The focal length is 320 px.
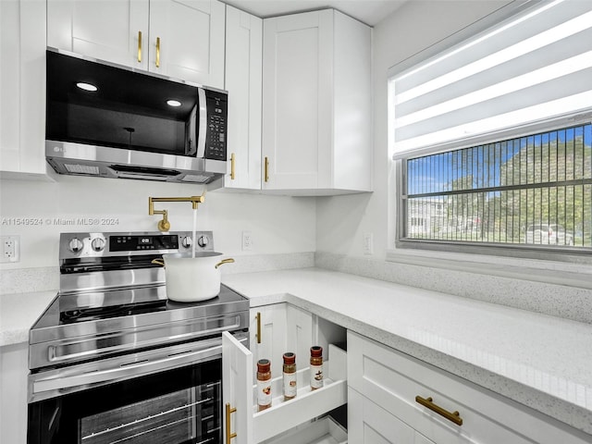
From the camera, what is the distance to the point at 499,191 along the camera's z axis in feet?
4.64

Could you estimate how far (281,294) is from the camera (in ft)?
5.03

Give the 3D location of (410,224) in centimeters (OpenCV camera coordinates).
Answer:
(65, 1, 183)

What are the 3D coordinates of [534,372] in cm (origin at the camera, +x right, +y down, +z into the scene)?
(54, 34, 72)

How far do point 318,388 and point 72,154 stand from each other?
1336mm

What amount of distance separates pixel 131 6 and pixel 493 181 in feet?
5.96

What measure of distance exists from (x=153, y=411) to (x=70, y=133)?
1144 millimetres

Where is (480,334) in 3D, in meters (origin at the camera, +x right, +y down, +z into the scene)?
(0.56, 0.34, 0.98)

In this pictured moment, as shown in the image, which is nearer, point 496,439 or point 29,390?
point 496,439

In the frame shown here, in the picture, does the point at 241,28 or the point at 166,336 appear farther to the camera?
the point at 241,28

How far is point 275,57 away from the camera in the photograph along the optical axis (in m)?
1.85

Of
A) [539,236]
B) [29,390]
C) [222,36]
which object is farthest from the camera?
[222,36]

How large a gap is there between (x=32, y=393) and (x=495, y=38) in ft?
7.19

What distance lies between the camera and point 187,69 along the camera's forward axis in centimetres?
160

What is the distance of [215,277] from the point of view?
1.42 meters

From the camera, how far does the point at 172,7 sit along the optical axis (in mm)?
1559

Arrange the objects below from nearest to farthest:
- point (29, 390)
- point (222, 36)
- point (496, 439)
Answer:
point (496, 439) → point (29, 390) → point (222, 36)

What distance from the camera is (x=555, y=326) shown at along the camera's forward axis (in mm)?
1052

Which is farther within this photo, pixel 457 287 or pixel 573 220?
pixel 457 287

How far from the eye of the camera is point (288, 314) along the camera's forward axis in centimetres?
155

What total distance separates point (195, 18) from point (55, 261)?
1396 mm

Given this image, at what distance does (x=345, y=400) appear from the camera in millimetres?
1188

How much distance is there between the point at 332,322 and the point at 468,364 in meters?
0.62
